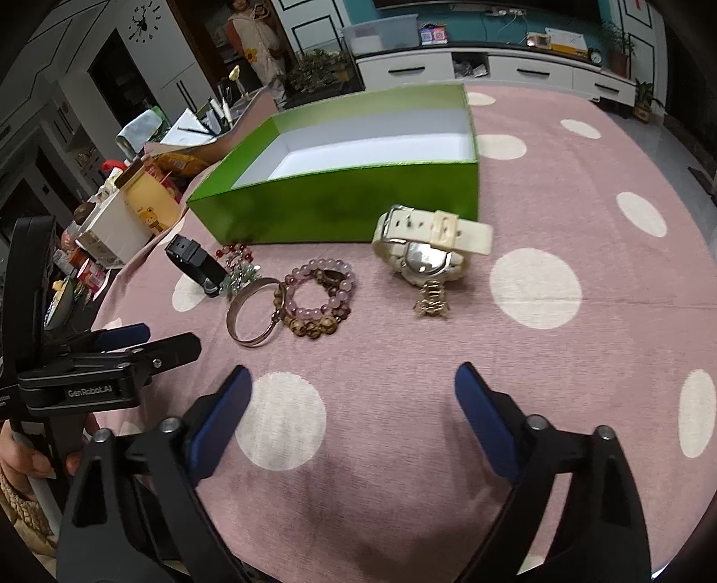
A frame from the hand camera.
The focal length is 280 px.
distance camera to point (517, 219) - 19.9 cm.
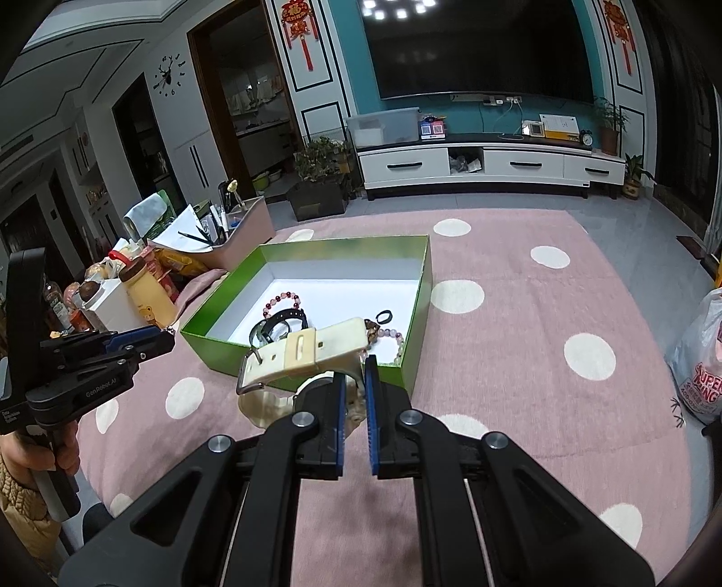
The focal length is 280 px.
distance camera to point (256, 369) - 11.4 cm.
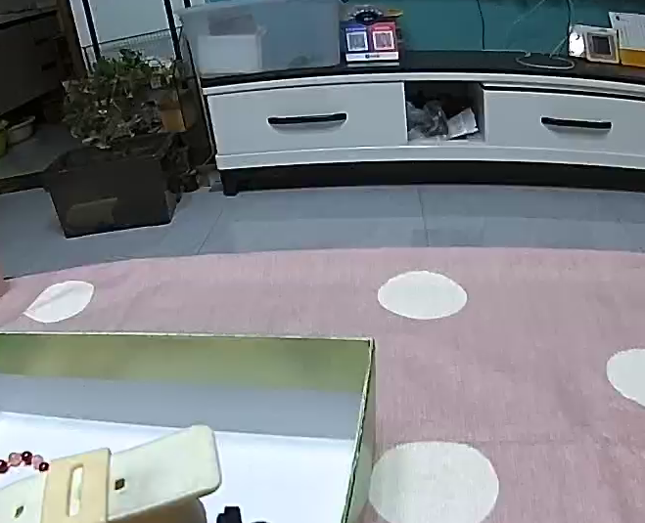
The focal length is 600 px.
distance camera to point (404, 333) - 44.2 cm.
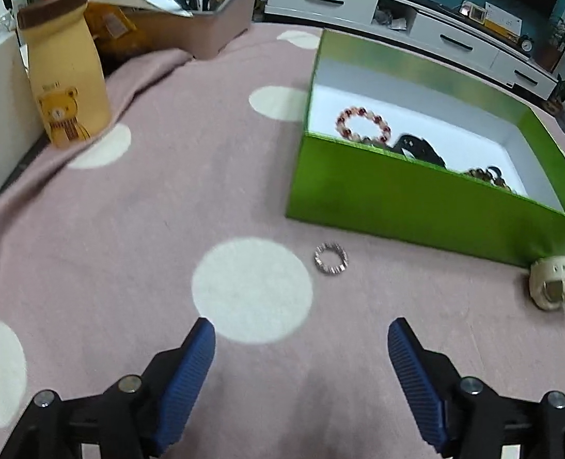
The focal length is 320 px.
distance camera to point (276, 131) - 27.9 cm.
